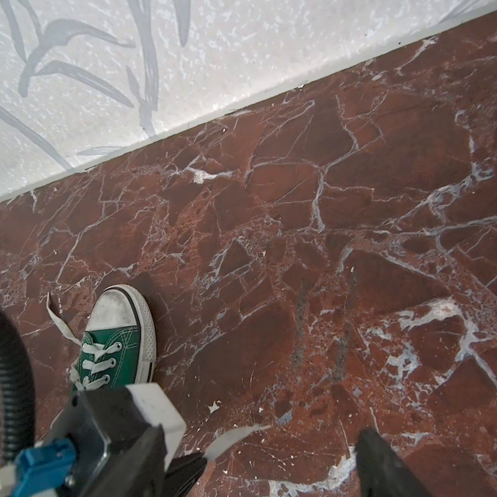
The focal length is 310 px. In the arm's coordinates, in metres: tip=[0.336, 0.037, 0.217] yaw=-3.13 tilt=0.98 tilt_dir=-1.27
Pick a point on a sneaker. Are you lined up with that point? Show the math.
Sneaker: at (118, 345)
Spot straight below the gripper: (345, 431)
Gap right in the image ≈ -0.236 m
Gap up in the image ≈ 0.081 m
Image right, in the arm's axes = (cos(yaw), sin(yaw)) = (cos(-3.13), sin(-3.13)) = (-1.000, -0.012)
Image up, in the arm's axes = (-sin(yaw), cos(yaw)) = (0.012, -1.000)
Move = gap right × image right + gap up × image up = -0.236 × (-1.000, -0.012) + 0.081 × (0.012, -1.000) = (0.237, -0.078) m
Goal = tip + move = (0.336, 0.037) + (0.237, -0.078) = (0.573, -0.041) m
Length of the move = √(0.237² + (-0.078)²) = 0.250 m
Lined up (within 0.02 m)? 0.250 ≥ 0.02, so no
